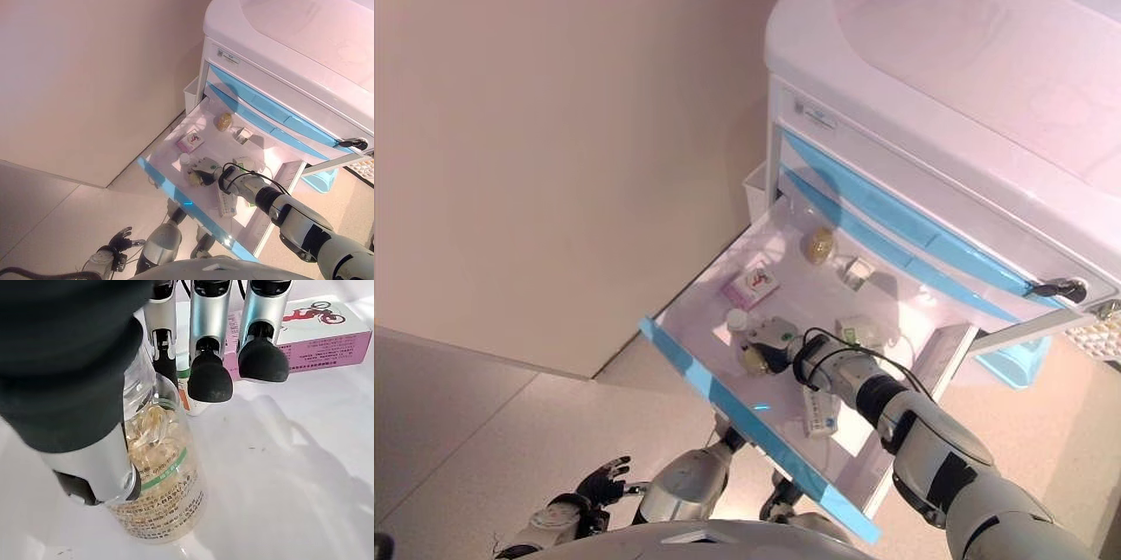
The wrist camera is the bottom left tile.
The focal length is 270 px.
Operator: Hey, which is nearer the camera, the medicine bottle at 153,466 or pixel 341,291?
Robot: The medicine bottle at 153,466.
Operator: Can you tell me whether pixel 182,533 or the upright bottle at 158,483 is closer to the camera?
Robot: The upright bottle at 158,483.
Operator: Camera distance of the medicine box at 310,334?
Robot: 194 millimetres.
Operator: Find the distance between pixel 149,420 and the camera.
Robot: 106 millimetres.
Operator: Which is farther from the spot the photo was taken from, pixel 351,319 or pixel 166,450?
Robot: Pixel 351,319.
Operator: Is the separation between pixel 294,453 and the camera under 100 millimetres? (yes/no)
Robot: No.
